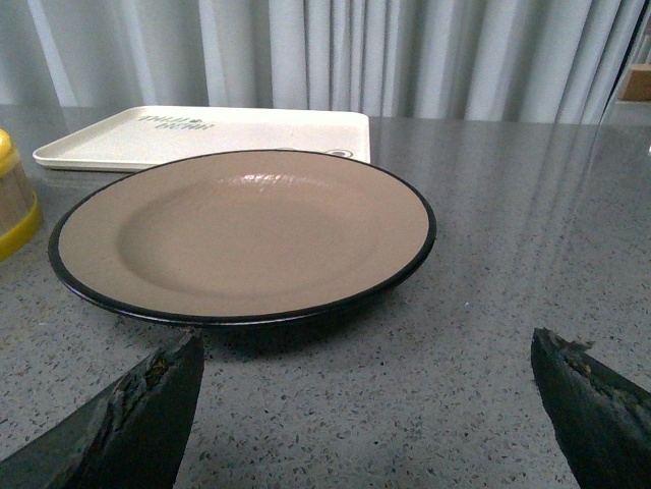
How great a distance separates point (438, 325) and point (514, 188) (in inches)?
10.00

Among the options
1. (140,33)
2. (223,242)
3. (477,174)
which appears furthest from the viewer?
(140,33)

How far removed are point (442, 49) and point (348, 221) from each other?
0.478 meters

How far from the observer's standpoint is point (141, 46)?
654mm

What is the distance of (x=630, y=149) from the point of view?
1.845 ft

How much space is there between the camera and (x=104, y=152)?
19.67 inches

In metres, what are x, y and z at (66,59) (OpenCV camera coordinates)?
(-0.438, -0.320, 0.677)

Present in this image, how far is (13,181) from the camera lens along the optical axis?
29.6cm

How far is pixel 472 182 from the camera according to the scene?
1.430ft

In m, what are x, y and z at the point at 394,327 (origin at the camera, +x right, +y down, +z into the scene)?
(0.039, 0.045, 0.232)

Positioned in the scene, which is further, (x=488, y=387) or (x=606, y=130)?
(x=606, y=130)

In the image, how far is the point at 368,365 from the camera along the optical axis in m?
0.207

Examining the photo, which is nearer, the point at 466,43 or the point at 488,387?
the point at 488,387

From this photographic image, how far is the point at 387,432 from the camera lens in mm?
174

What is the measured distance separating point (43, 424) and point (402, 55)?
0.650m

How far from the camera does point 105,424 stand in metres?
0.066

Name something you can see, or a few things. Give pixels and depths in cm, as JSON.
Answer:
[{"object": "tray", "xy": [203, 138], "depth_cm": 56.2}, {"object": "pleated grey curtain", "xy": [407, 51], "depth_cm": 64.1}, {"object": "plate", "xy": [244, 239], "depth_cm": 28.4}]

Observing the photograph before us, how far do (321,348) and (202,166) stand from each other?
188mm
